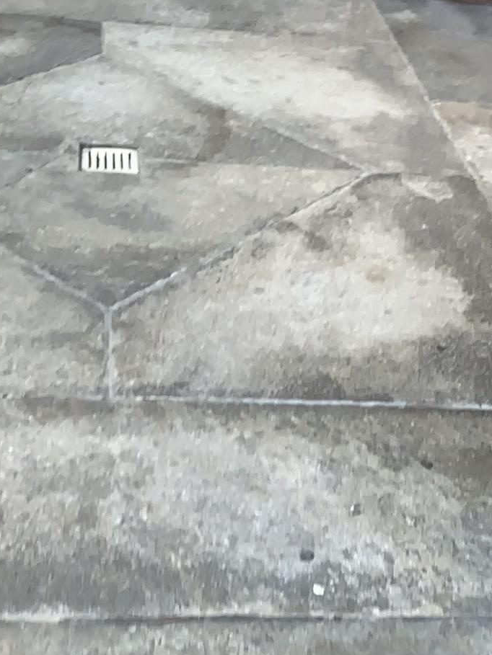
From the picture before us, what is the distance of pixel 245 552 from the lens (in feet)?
6.08

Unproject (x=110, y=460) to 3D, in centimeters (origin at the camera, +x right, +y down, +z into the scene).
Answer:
(-23, 23, 200)

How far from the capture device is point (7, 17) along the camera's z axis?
12.0 ft

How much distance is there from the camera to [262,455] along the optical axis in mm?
2055

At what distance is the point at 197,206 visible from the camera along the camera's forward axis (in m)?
2.76

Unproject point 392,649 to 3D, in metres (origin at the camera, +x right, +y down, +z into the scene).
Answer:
(0.21, 0.47, 1.72)

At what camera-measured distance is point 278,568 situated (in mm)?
1832

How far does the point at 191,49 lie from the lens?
363 cm

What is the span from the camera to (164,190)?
2812 mm

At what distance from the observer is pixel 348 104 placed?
339cm

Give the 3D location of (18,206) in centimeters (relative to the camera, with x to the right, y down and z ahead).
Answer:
(-53, -28, 266)

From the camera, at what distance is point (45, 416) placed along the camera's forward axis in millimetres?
2067
